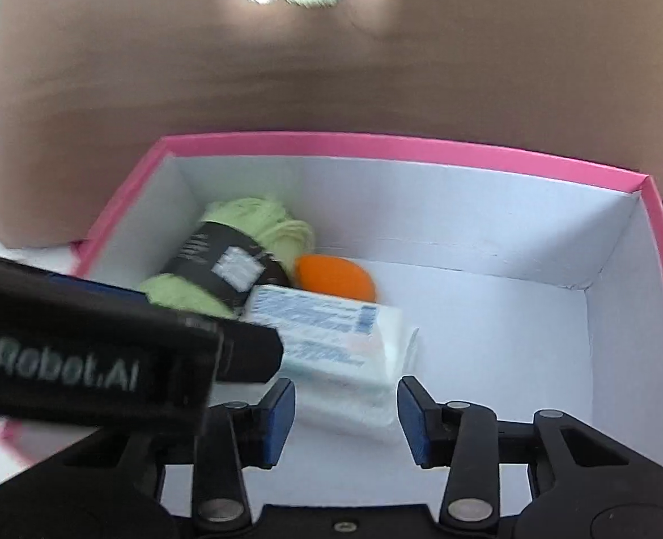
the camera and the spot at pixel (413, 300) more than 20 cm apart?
Yes.

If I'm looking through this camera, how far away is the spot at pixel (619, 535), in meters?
Depth: 0.040 m.

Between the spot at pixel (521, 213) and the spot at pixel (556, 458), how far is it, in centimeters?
Straight line: 19.6 cm.

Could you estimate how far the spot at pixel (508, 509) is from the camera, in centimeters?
Its depth is about 17.7 cm.

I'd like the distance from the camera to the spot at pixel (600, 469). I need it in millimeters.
57 mm or so.

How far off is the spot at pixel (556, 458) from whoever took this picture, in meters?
It's about 0.066 m away.

